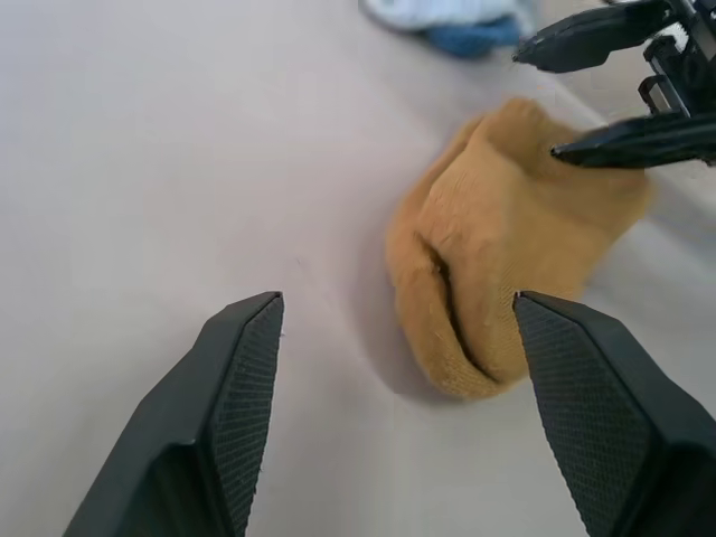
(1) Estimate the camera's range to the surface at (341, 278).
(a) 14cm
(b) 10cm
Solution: a
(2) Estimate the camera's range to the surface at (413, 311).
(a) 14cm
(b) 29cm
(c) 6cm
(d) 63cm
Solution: a
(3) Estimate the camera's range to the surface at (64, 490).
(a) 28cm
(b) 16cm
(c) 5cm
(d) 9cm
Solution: d
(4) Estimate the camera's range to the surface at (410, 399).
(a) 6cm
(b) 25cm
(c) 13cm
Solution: c
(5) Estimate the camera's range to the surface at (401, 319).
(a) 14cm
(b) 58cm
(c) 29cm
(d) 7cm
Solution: a
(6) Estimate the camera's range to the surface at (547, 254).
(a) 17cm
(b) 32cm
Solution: a
